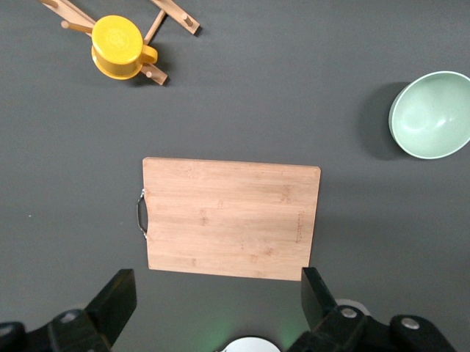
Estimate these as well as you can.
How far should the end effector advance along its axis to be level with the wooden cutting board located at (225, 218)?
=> 38.5 centimetres
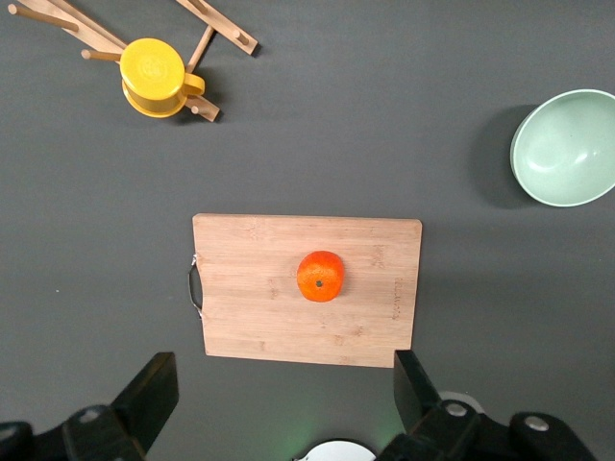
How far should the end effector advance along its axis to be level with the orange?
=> 33.2 centimetres
